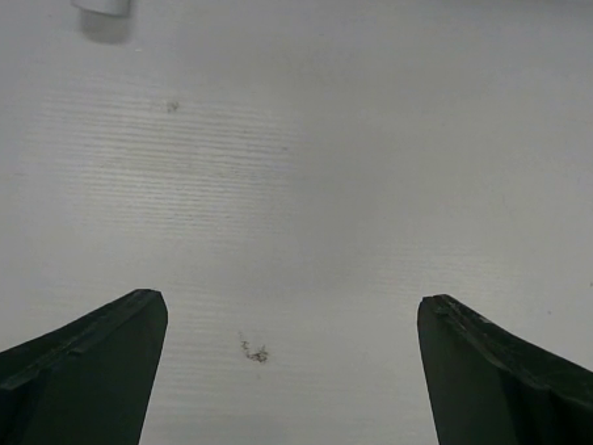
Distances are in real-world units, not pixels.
[INFO] Euclidean distance point (8, 317) to point (499, 422): 28.7 centimetres
[INFO] direct distance point (151, 11)–point (469, 297): 27.7 centimetres
[INFO] depth reading for point (566, 200): 35.6 centimetres
[INFO] farther item, point (499, 422) vs point (151, 11): Point (151, 11)
[INFO] point (59, 252) camera distance: 30.1 centimetres
